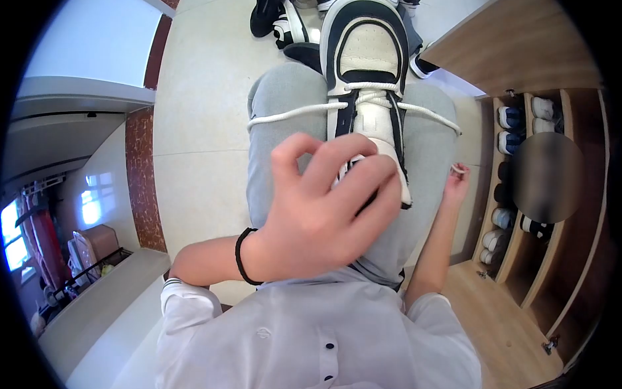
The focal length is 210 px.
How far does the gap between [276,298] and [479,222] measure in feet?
3.19

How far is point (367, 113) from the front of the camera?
0.556ft

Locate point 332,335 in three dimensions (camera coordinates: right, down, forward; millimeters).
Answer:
(27, 186, 223)

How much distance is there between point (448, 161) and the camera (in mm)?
220

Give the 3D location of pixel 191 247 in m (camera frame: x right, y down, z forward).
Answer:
(-0.184, 0.081, 0.269)

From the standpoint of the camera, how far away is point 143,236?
35.08 inches

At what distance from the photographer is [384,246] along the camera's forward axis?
304mm

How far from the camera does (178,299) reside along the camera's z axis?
212mm

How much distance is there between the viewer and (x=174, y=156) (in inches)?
29.86

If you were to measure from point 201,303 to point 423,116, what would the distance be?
36.8 centimetres

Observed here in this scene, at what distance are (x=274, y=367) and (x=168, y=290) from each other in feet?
0.59

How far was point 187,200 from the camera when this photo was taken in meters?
0.81

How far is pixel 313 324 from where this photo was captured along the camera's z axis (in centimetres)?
24.3

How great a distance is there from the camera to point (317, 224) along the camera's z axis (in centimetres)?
12.2

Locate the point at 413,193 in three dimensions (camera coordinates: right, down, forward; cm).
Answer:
(12.9, -0.2, 23.8)

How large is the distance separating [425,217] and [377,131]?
17.7 centimetres
